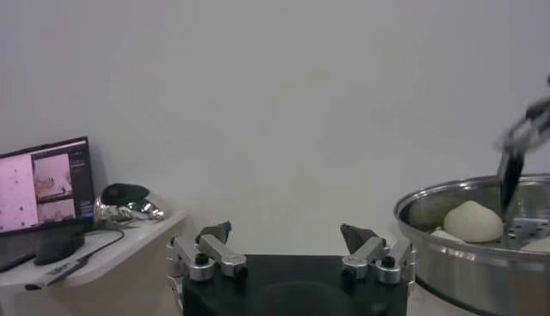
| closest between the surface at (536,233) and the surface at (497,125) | surface at (536,233) |
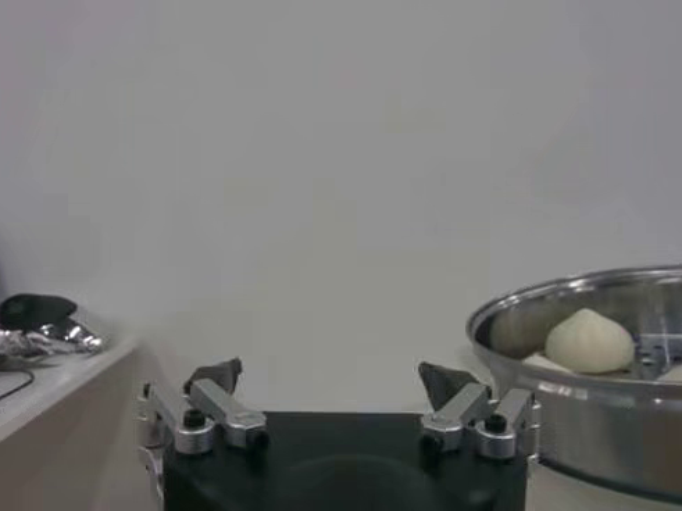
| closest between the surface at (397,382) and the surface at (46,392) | surface at (46,392) |
